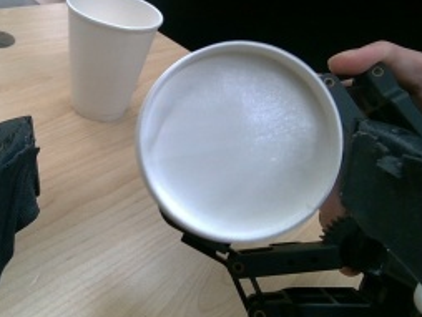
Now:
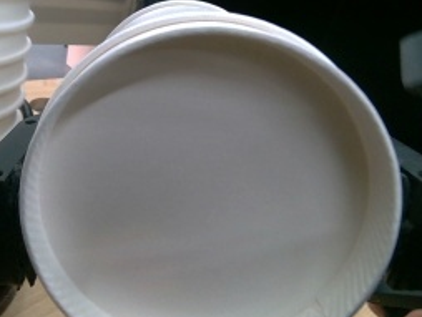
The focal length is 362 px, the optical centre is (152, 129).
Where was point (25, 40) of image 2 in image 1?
out of view
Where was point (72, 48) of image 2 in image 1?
out of view
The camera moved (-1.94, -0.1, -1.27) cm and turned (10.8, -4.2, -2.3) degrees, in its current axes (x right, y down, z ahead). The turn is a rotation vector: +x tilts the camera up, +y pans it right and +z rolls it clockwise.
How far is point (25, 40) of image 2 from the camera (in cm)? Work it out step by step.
In image 1: out of view, so can't triangulate
Depth by eye ≈ 17.5 cm
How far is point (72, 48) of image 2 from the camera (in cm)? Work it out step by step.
In image 1: out of view, so can't triangulate
Depth by eye ≈ 249.2 cm
